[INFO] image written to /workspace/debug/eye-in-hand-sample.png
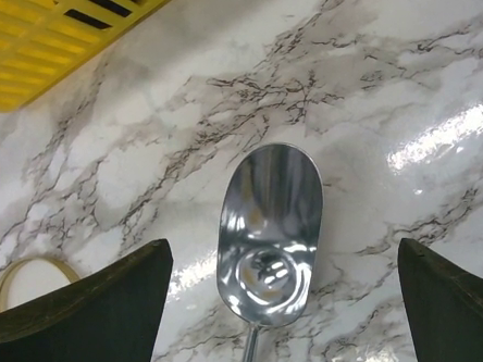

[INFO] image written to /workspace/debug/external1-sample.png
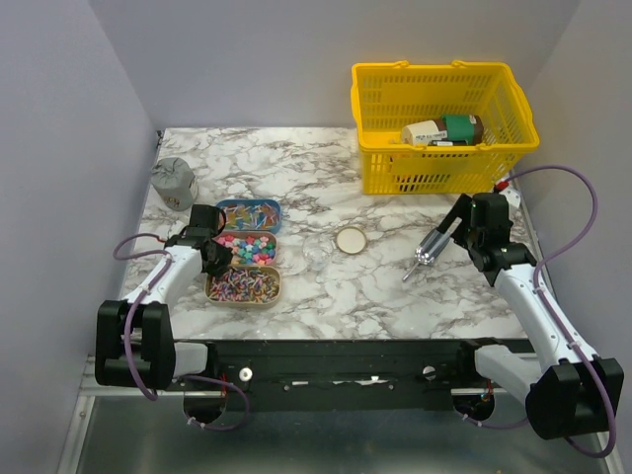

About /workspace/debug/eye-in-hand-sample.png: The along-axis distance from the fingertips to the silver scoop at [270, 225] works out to 60 mm.
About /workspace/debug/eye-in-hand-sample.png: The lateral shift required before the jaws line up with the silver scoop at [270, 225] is 10 mm left.
